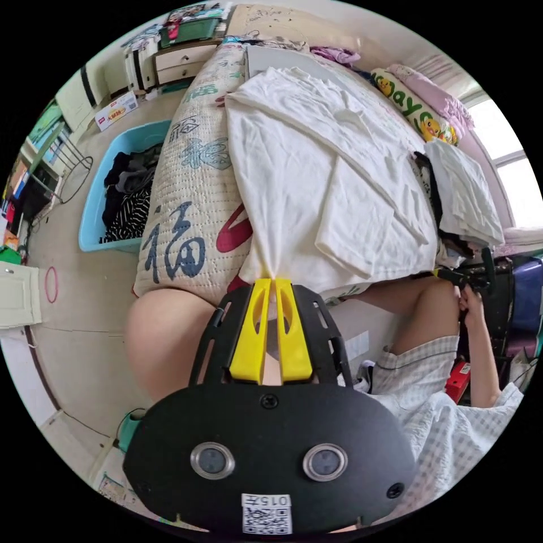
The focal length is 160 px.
Question: Can you estimate how far point (x=305, y=279) is from point (x=186, y=321) in cm? Answer in JSON.
Answer: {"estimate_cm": 15.8}

Question: How far from the camera would you say point (x=303, y=146) is in cm? Answer in JSON.
Answer: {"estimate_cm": 21.3}

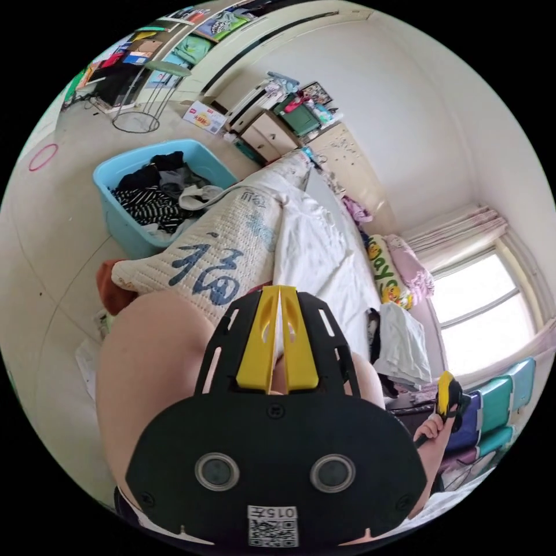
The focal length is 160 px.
Question: Can you estimate how far point (x=293, y=141) is from point (x=232, y=364) in cm? Answer in JSON.
Answer: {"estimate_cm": 208.0}

Question: How far from the camera would you say point (x=259, y=165) is in cm? Answer in JSON.
Answer: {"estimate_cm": 162.7}

